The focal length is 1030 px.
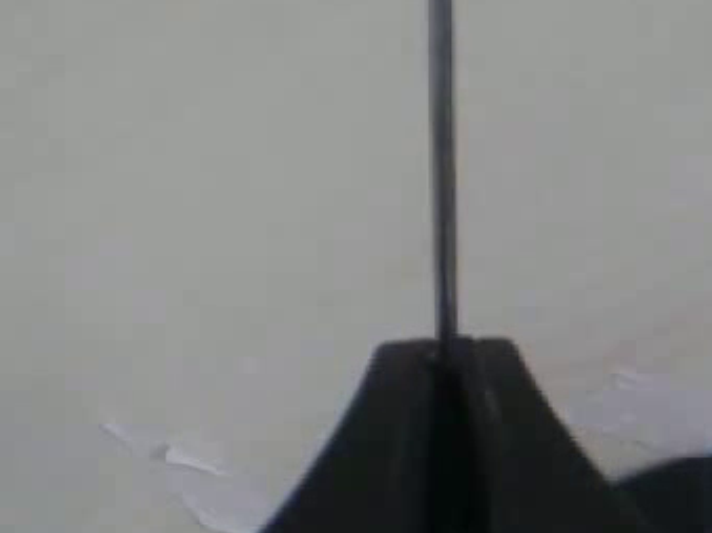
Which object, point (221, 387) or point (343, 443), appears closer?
point (343, 443)

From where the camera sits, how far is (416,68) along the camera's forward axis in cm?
22.1

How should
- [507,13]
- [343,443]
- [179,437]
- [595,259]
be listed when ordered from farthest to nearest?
1. [179,437]
2. [595,259]
3. [507,13]
4. [343,443]

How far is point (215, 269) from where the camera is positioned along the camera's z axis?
0.854 feet

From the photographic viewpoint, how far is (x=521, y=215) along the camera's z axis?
0.233 m

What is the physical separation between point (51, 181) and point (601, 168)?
132mm

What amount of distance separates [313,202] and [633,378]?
8.7 centimetres

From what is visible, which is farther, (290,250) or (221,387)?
(221,387)

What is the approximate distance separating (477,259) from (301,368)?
5.7 cm

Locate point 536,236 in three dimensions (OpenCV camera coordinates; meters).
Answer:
(0.041, -0.007, 0.235)

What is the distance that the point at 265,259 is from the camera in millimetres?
255

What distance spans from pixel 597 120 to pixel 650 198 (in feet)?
0.072

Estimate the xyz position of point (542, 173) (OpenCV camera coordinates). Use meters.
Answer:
(0.042, -0.021, 0.227)

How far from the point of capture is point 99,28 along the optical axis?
9.17 inches

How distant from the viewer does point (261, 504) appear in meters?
0.298

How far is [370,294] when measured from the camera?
0.254 meters

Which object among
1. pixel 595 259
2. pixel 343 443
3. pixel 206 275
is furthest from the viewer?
pixel 206 275

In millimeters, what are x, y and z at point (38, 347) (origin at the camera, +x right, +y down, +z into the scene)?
(-83, 20, 285)

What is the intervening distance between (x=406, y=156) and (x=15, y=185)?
0.098 meters

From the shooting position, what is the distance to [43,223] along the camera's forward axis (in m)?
0.264

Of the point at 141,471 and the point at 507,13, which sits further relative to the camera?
the point at 141,471

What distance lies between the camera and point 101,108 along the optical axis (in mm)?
243

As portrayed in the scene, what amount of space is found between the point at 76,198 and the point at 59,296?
3.1 centimetres
